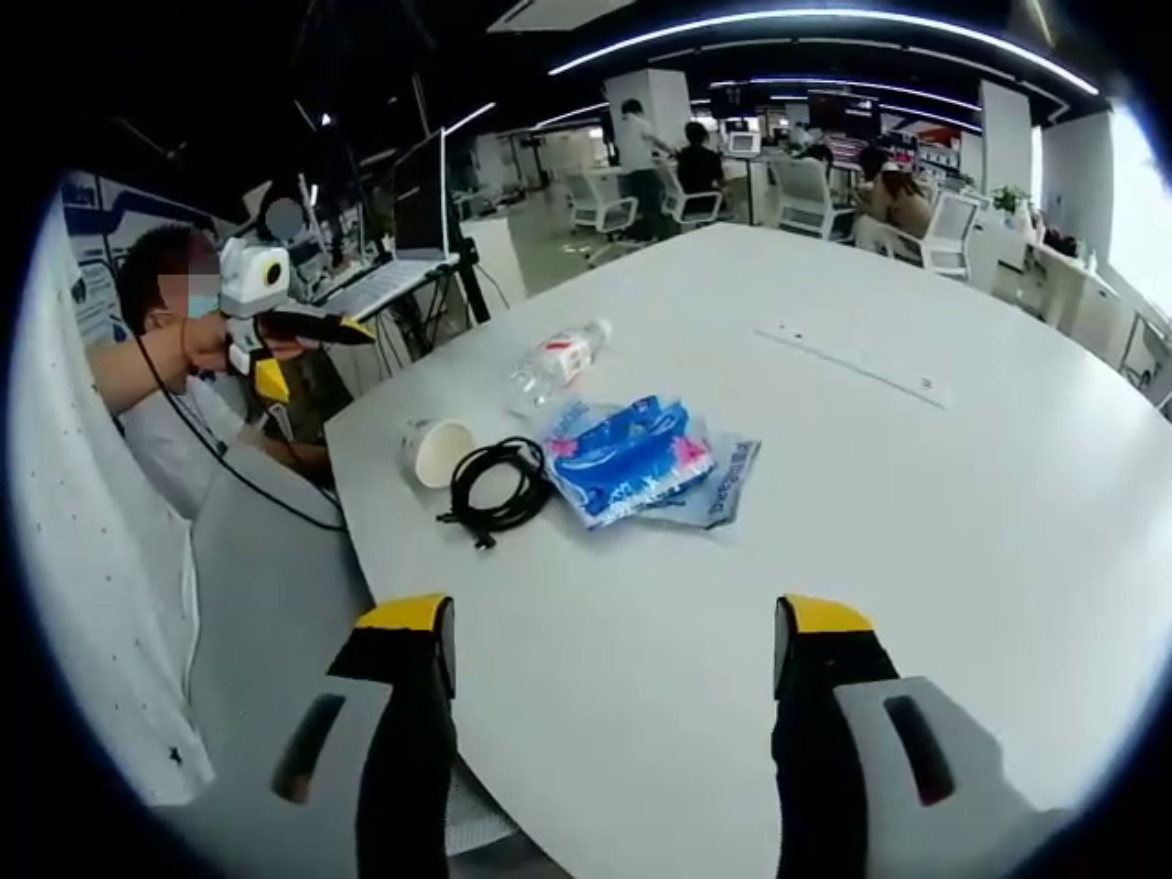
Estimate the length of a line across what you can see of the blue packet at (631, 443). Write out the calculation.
Physical size ~ 13.4 cm
Opposite edges: (554, 481), (689, 416)
Size in pixels = sqrt((689 - 554)**2 + (481 - 416)**2) = 150 px
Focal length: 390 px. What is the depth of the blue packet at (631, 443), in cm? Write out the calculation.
Distance from the camera = focal length * physical size / size in pixels = 390 * 13.4 / 150 = 34.8 cm
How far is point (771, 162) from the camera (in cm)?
208.3
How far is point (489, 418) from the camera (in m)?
0.467
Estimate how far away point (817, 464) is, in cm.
32.3
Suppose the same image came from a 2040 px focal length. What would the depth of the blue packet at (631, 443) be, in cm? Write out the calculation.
Distance from the camera = focal length * physical size / size in pixels = 2040 * 13.4 / 150 = 182.2 cm
